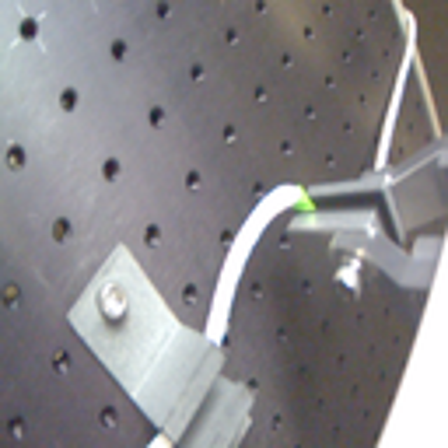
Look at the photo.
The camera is 12.8 centimetres above the table.
